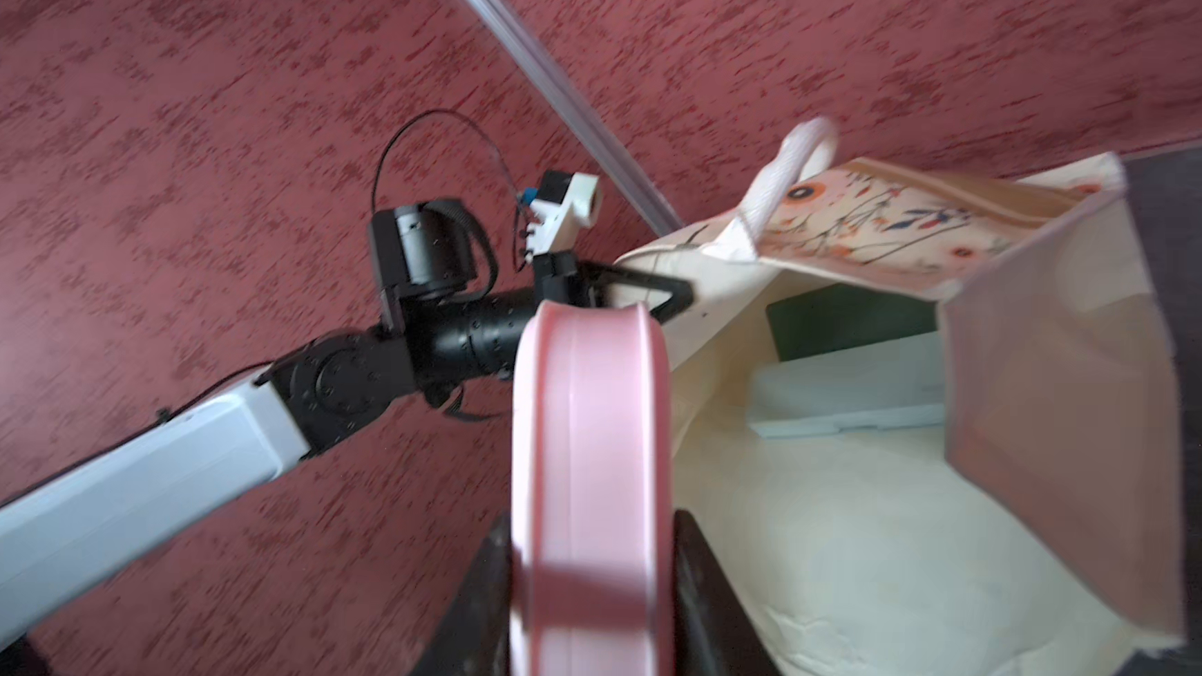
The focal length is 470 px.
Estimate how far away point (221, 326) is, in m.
0.548
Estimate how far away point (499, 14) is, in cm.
73.3
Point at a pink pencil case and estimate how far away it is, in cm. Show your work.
Location: (588, 450)
Edges: (511, 503), (671, 503)
Apparent size = 671 − 511 = 160 px
Actual size ≈ 2.7 cm
Depth = focal length × actual size / apparent size = 470 × 2.7 / 160 = 7.9 cm
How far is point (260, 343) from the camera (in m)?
0.566
